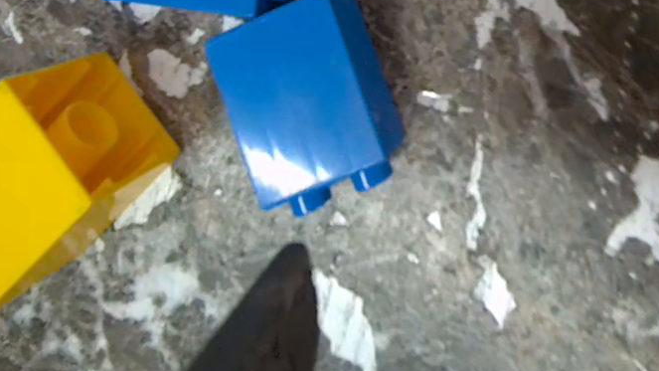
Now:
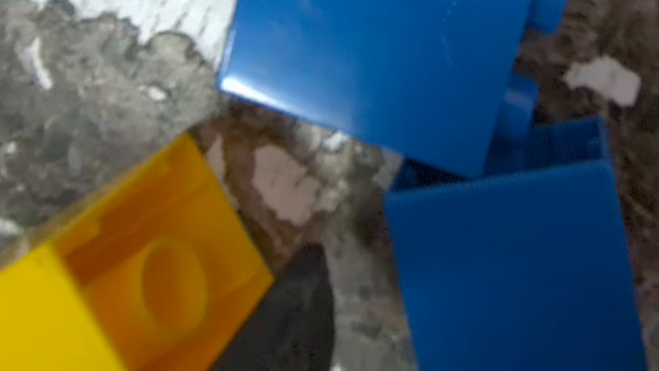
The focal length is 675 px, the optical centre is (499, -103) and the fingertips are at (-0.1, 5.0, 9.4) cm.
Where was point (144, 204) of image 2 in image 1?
[71, 81]
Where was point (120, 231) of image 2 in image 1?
[56, 95]
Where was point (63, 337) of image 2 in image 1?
[20, 139]
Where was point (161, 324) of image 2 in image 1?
[87, 143]
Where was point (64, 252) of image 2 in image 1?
[18, 92]
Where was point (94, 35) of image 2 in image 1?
[44, 2]
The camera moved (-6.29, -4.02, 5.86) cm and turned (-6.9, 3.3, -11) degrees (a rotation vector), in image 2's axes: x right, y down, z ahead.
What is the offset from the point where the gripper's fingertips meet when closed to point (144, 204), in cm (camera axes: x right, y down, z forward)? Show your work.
Same point in image 1: (71, 81)
Lens distortion: small
With the camera's turn undone = (71, 81) rotated by (6.9, -3.3, 11) degrees = (3, -88)
Parallax in y = -88 - 204 = -292 px
Pixels from centre = -88 - (-103) = 15 px
Depth = (focal length * move down - pixels from centre * move ahead) / parallax = (675 * (-4.02) - 15 * 5.86) / (-292) = (-2713.5 - 87.9) / (-292) = -2801.4 / (-292) = 9.6 cm
Right of the camera: about -5.1 cm
Down from the camera: about 4.1 cm
From the fingertips = (right, down, depth) - fingertips = (-5.1, 4.1, 9.6) - (-0.1, 5.0, 9.4) = (-5.0, -0.9, 0.2) cm
If I closed now, would that point be between the fingertips? maybe
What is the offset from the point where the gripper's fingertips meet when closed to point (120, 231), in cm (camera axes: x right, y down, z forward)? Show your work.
Same point in image 1: (56, 95)
Lens distortion: small
With the camera's turn undone = (56, 95) rotated by (6.9, -3.3, 11) degrees = (-15, -77)
Parallax in y = -77 - 231 = -308 px
Pixels from centre = -77 - (-103) = 26 px
Depth = (focal length * move down - pixels from centre * move ahead) / parallax = (675 * (-4.02) - 26 * 5.86) / (-308) = (-2713.5 - 152.36) / (-308) = -2865.86 / (-308) = 9.3 cm
Right of the camera: about -5.2 cm
Down from the camera: about 4.3 cm
From the fingertips = (right, down, depth) - fingertips = (-5.2, 4.3, 9.3) - (-0.1, 5.0, 9.4) = (-5.1, -0.7, -0.1) cm
If I closed now, would that point be between the fingertips? no
